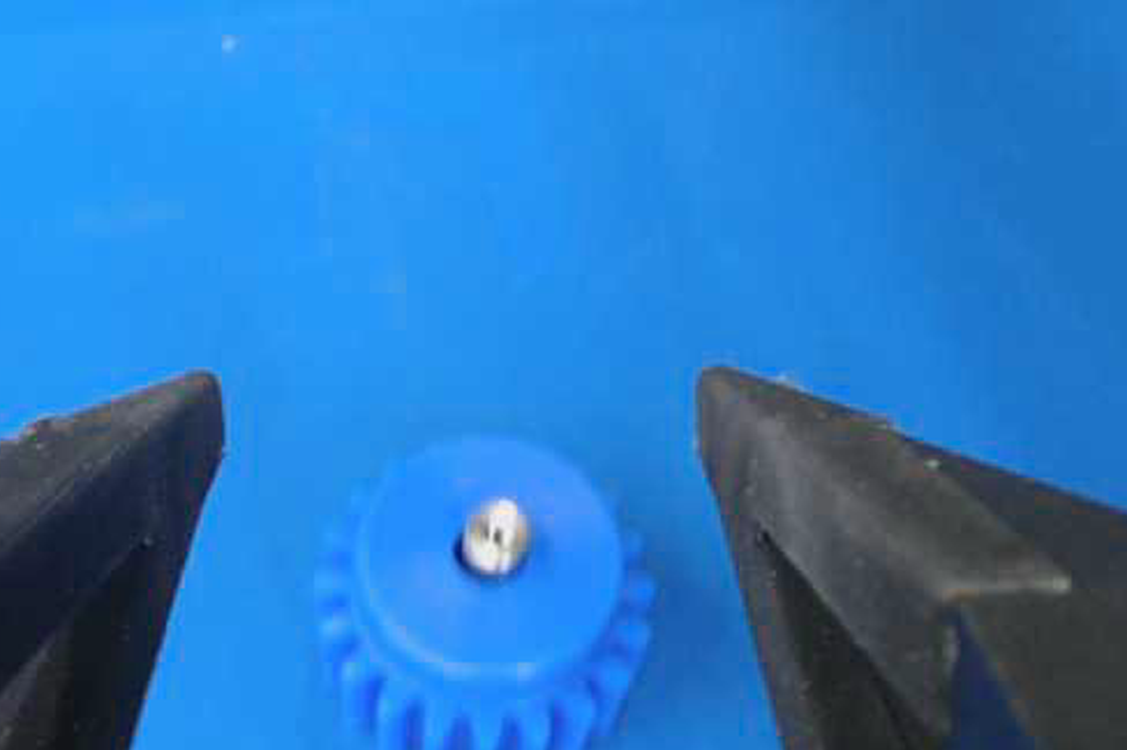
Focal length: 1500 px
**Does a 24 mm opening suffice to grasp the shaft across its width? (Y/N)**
Y

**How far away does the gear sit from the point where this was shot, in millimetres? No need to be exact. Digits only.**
262

